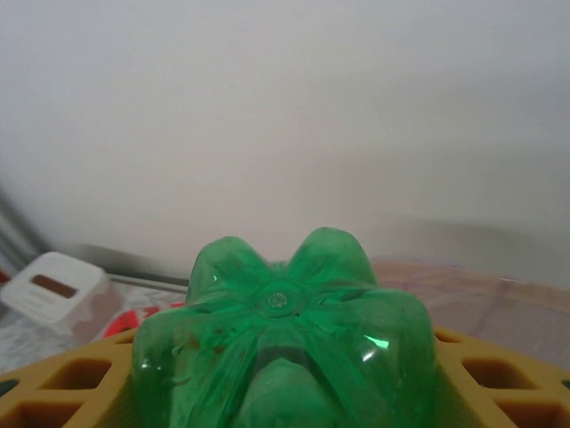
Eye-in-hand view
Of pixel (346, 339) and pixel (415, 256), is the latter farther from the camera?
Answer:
Yep.
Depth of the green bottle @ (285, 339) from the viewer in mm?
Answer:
62 millimetres.
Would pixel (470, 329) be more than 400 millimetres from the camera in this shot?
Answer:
Nope.
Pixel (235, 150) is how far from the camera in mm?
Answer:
477 millimetres.
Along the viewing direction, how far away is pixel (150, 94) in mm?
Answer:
459 millimetres.
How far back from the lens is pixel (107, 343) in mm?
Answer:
79 millimetres.
